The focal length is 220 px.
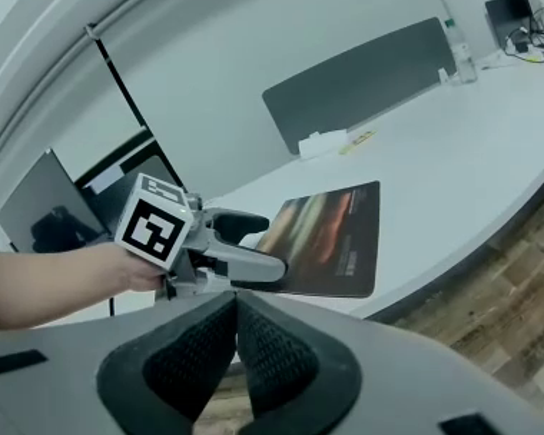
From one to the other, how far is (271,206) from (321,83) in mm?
454

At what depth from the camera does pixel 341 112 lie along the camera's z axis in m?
0.675

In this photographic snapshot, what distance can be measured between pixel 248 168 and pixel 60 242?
0.878 metres

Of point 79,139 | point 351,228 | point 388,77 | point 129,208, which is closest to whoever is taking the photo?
point 129,208

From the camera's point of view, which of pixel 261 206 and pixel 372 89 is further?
pixel 372 89

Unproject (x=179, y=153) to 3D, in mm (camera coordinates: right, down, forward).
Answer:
(-440, -301, 940)

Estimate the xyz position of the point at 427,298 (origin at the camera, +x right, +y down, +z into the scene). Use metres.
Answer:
(0.186, 0.100, 0.235)

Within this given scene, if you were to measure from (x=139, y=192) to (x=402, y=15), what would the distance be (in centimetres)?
138.0

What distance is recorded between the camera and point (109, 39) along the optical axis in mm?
642

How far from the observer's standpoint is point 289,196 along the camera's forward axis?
509 mm

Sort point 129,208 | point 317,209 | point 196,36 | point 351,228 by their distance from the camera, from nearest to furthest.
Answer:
1. point 129,208
2. point 351,228
3. point 317,209
4. point 196,36

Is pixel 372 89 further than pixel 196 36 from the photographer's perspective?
No

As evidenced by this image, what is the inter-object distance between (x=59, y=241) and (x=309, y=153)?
0.987 meters

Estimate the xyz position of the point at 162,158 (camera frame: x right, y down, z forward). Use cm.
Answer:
(-53.2, -28.3, 93.9)

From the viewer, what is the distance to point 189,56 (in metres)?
0.750

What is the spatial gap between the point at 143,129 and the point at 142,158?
146mm

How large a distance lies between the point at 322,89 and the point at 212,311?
28.94 inches

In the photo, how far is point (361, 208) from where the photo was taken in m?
0.346

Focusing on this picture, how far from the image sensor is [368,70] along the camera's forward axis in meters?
0.621

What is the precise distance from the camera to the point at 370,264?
0.829 feet

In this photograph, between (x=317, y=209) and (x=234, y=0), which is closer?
(x=317, y=209)

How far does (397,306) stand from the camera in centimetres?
22.2

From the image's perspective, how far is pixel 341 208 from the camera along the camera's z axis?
375 mm
